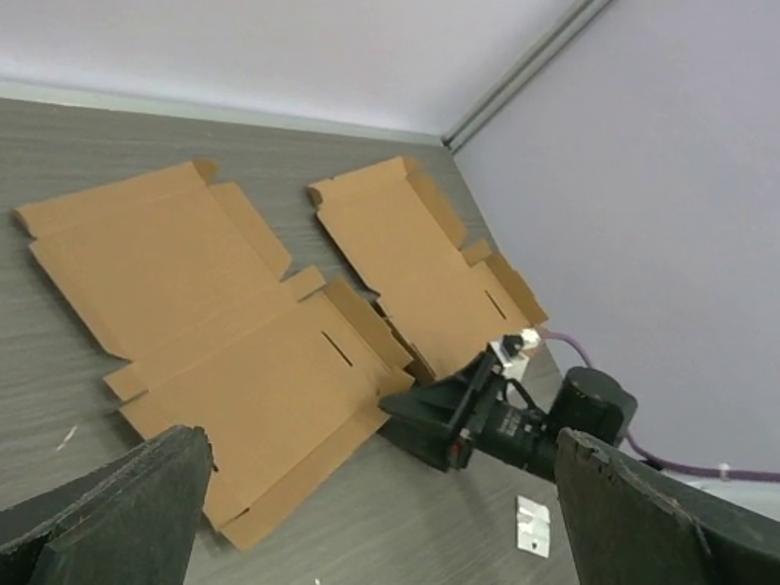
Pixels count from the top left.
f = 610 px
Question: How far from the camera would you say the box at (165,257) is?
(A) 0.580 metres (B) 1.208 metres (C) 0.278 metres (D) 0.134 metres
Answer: A

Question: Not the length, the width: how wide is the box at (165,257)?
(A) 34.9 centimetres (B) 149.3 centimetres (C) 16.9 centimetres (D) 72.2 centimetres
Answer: A

